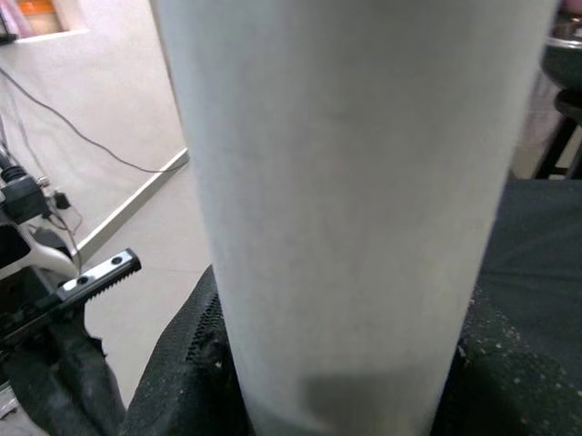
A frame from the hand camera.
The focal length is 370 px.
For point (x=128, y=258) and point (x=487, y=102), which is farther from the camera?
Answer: point (x=128, y=258)
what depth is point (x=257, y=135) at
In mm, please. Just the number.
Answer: 46
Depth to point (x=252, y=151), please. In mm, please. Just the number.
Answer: 48
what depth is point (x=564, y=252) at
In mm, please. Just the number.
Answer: 327
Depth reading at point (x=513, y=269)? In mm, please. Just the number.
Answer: 318
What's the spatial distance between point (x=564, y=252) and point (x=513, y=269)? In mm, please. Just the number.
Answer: 53
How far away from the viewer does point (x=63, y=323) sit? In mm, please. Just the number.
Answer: 200
